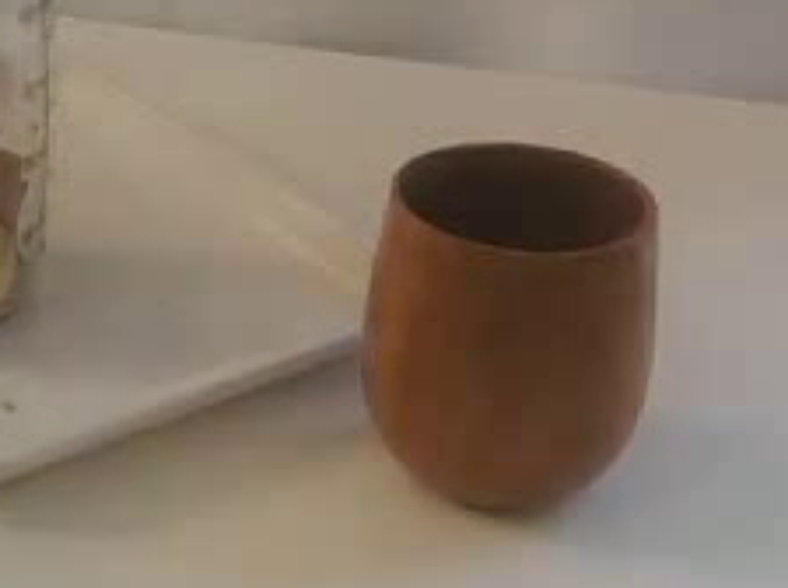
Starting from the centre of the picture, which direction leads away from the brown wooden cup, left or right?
Left.
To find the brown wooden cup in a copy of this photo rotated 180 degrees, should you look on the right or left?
Left.
